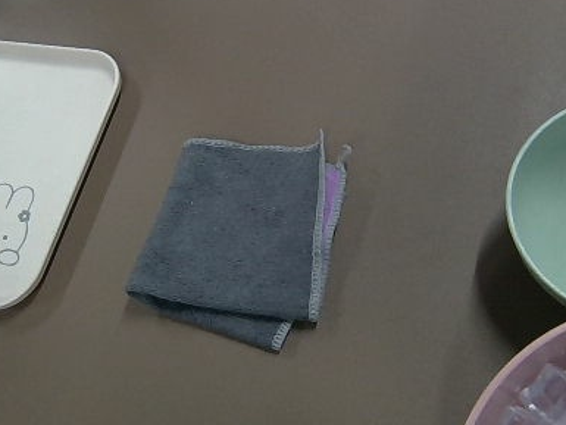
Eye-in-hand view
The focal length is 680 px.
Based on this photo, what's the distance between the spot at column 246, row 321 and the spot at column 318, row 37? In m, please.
About 0.227 m apart.
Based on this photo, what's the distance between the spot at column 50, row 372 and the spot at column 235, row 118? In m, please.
About 0.220 m apart.
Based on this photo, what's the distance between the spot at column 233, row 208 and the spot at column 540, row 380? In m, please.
About 0.225 m apart.
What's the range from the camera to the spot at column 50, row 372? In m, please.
The camera is 0.446 m from the spot at column 50, row 372.
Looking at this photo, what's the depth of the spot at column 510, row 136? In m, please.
Looks like 0.449 m.
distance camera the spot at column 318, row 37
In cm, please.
Its depth is about 51.8 cm.
